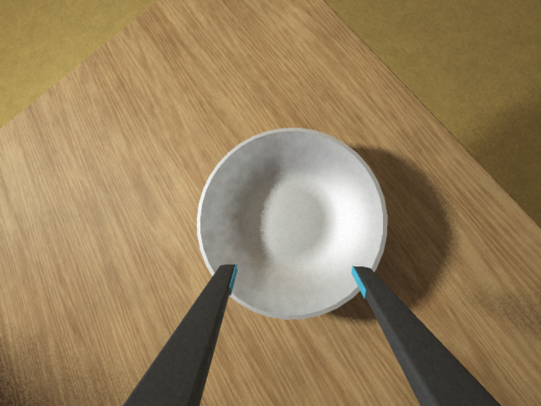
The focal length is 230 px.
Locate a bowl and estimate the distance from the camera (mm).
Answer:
(292, 222), 211 mm

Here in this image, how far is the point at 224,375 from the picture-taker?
20.7cm

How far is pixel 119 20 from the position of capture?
1.174 metres

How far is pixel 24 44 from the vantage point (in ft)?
4.292

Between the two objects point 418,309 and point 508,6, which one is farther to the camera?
point 508,6

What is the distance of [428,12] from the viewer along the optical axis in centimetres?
84.0

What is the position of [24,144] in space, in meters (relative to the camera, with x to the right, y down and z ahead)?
(-0.336, -0.080, 0.307)

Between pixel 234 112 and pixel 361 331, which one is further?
pixel 234 112

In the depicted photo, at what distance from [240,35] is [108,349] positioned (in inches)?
14.62

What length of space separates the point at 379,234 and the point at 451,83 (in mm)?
941

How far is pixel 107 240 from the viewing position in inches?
10.05

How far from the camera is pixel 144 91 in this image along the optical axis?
276mm

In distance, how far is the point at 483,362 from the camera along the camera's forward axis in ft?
0.555

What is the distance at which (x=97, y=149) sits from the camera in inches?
10.96

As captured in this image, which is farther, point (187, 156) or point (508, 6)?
point (508, 6)

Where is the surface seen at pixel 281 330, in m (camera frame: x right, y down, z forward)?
(0.010, 0.114, 0.202)

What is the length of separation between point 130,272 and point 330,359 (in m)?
0.216

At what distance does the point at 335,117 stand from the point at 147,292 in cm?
26.2
